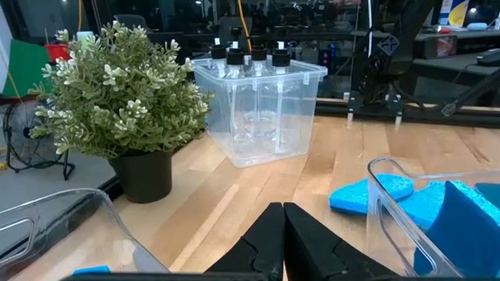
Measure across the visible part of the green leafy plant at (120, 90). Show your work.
Real size ≈ 14.6 cm
Opposite edges: (119, 156), (122, 25)
Size in the image = √((122 − 119)² + (156 − 25)²) = 131 px
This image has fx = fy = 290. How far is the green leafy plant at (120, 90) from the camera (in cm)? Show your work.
Distance = focal length × real size ÷ size in the image = 290 × 14.6 ÷ 131 = 32.3 cm
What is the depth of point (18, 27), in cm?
434.5
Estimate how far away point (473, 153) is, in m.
0.53
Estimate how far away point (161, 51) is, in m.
0.35
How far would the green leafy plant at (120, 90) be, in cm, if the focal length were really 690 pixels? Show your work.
Distance = focal length × real size ÷ size in the image = 690 × 14.6 ÷ 131 = 76.9 cm
